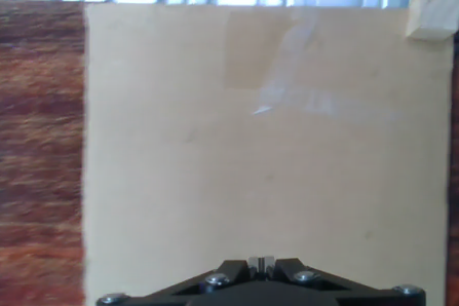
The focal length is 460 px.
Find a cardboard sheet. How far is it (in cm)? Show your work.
Pixel: (222, 183)
Endpoints: (84, 164), (447, 170)
Size in pixels = sqrt((447 - 84)^2 + (170 - 164)^2) = 363 px
Physical size ≈ 28.9 cm
Depth = focal length * physical size / size in pixels = 460 * 28.9 / 363 = 36.6 cm
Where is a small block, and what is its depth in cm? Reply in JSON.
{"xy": [434, 6], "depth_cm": 34.5}
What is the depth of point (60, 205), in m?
0.364
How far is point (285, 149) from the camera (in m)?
0.368
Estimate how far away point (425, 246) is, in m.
0.379
